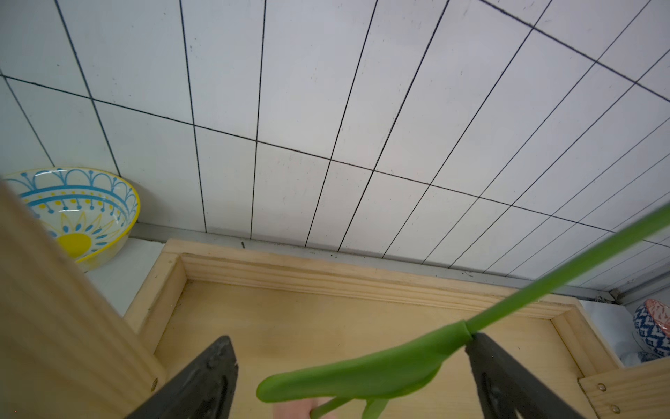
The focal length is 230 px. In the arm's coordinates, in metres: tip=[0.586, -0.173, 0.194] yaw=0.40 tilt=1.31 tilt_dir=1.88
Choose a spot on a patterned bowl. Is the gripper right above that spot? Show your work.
Patterned bowl: pixel (75, 213)
Where the gripper would land: (283, 416)
Error right in the picture ≈ -0.234 m
Error up in the picture ≈ 0.135 m
Picture right, in the arm's axes = (cos(yaw), sin(yaw)) = (cos(0.40), sin(0.40)) = (0.921, 0.389)
Picture up, in the arm's axes = (-sin(yaw), cos(yaw)) = (-0.389, 0.921)
Move = error right × picture right + error up × picture up = -0.234 × (0.921, 0.389) + 0.135 × (-0.389, 0.921) = (-0.268, 0.033) m
Target = tip + move = (0.586, -0.173) + (-0.268, 0.033) = (0.318, -0.140) m
Distance to move = √((-0.268)² + 0.033²) = 0.270 m
Lined up (within 0.02 m)? 0.270 ≥ 0.02, so no
